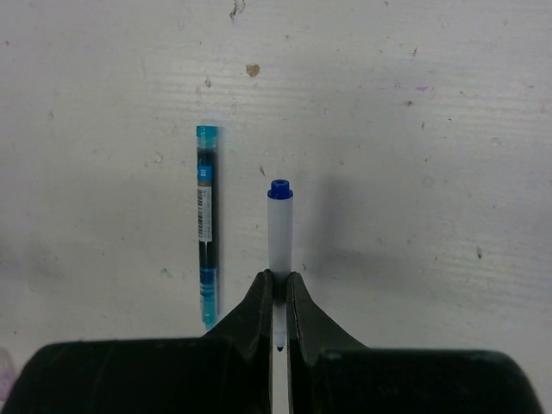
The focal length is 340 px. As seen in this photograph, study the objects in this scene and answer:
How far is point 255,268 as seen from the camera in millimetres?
183

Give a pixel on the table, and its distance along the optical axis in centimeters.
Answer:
(431, 129), 14.2 centimeters

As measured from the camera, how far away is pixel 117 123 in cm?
18.3

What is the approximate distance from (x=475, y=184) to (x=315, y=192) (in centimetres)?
7.0

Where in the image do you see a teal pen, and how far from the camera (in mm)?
(205,226), 176 mm

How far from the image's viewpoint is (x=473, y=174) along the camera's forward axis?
0.14 metres

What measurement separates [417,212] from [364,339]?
2.89 inches

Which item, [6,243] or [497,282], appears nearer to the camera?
[497,282]

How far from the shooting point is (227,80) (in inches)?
6.32

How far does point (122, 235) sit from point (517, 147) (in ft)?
0.68

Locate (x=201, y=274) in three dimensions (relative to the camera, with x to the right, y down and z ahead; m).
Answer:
(-0.045, 0.034, 0.185)

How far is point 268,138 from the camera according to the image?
16.3cm

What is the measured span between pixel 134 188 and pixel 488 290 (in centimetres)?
18.9

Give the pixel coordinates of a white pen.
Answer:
[280,228]

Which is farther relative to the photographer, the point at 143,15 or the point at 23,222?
the point at 23,222

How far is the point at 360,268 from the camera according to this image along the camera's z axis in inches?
6.61

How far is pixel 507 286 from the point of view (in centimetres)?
15.1

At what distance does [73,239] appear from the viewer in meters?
0.22

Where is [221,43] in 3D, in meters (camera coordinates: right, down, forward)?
(-0.029, -0.078, 0.156)

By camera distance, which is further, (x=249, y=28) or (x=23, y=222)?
(x=23, y=222)
